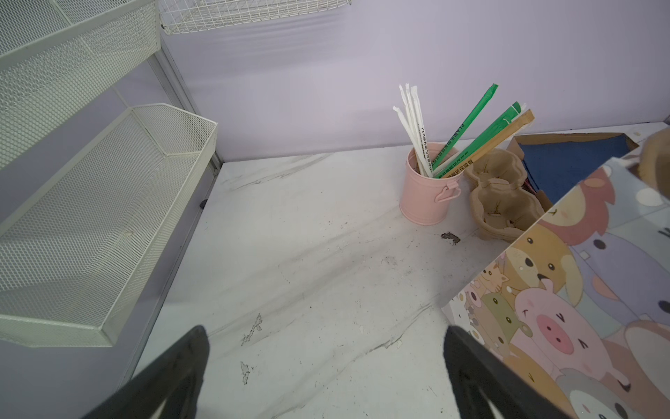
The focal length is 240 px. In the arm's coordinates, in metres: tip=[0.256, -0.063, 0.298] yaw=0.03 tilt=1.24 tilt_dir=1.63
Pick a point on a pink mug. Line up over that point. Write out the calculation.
Pink mug: at (429, 194)
Where the gripper would land: (351, 416)
Offset right in the image ≈ 0.158 m
Offset up in the image ≈ 0.262 m
Image right, in the arm's axes = (cos(yaw), sin(yaw)) = (cos(0.03), sin(0.03)) = (1.000, 0.030)
Image up, in the arm's axes = (-sin(yaw), cos(yaw)) = (-0.030, 1.000)
Move = offset right · image right + offset up · image up = 0.158 · (1.000, 0.030) + 0.262 · (-0.030, 1.000) = (0.150, 0.267) m
Target = tip + move = (0.256, -0.063) + (0.150, 0.267) = (0.406, 0.204) m
Length of the move = √(0.150² + 0.267²) = 0.306 m
Lined up already (within 0.02 m)? 0.306 ≥ 0.02, so no
